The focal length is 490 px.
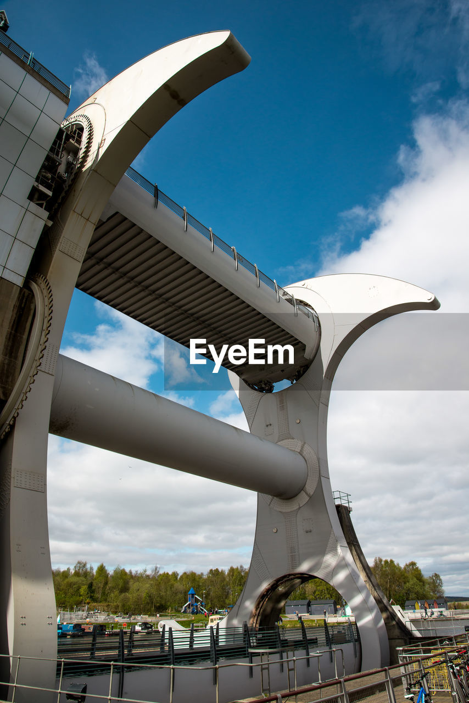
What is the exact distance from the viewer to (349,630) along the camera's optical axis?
49.6 feet

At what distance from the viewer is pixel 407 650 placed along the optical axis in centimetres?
1397

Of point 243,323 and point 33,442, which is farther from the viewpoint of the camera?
point 243,323

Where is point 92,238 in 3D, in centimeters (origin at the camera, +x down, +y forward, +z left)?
(-272, 1180, 341)

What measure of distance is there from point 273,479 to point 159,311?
6453 millimetres

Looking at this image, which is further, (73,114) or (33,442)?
(73,114)

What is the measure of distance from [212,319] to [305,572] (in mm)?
8782

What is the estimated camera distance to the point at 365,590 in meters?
14.6

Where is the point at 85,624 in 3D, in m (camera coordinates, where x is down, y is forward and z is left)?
(21.89, 39.41, 11.90)

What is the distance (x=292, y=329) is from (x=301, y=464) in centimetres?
463

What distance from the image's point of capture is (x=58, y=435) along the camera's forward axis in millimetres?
10531

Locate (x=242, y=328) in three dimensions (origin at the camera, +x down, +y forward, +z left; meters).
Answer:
(-0.76, 15.95, -0.26)

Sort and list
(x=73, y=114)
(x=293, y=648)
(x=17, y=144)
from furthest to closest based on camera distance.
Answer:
(x=293, y=648) → (x=73, y=114) → (x=17, y=144)

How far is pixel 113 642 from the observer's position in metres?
9.40

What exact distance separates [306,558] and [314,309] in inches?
345

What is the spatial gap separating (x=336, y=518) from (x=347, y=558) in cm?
145

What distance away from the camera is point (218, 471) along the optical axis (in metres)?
13.7

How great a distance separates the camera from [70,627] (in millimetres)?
29625

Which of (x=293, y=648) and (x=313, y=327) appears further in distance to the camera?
(x=313, y=327)

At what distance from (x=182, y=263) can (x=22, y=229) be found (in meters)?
4.85

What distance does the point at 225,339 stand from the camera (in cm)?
1664

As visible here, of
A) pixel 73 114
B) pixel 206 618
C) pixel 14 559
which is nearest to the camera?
pixel 14 559

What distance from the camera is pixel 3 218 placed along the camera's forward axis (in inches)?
316
